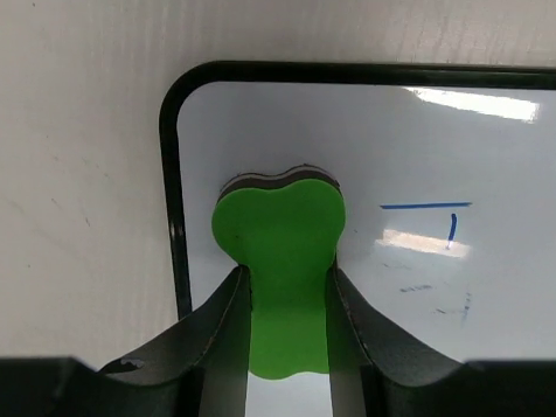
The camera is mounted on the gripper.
<question>Need depth of the eraser at column 280, row 247 from the camera. Measure in centimetres.</question>
<answer>That's 14.1 cm.</answer>
<question>How far back from the lens is pixel column 449, row 126? Measure in centimetres.</question>
<answer>14.3 cm.</answer>
<question>Where along the depth axis is the whiteboard at column 549, row 159, counting from the camera? Measure in centimetres.</question>
<answer>Close to 14.3 cm.</answer>
<question>What is the depth value of pixel column 103, row 160? Measure in centimetres.</question>
<answer>16.2 cm or so.</answer>
<question>Find the distance between pixel column 50, row 313 and the camera. Measure in centimetres.</question>
<answer>Its depth is about 19.2 cm.</answer>
<question>For this image, determine the depth of pixel column 244, row 36. Measure in centimetres.</question>
<answer>About 14.2 cm.</answer>
<question>Quick check: how far is pixel column 50, row 313 from the whiteboard at column 549, row 159? Measure in centimetres.</question>
<answer>They're about 19.8 cm apart.</answer>
<question>How long would a straight line from the eraser at column 280, row 247 to pixel column 143, row 210 be? Measure in centimetres.</question>
<answer>I'd say 5.8 cm.</answer>
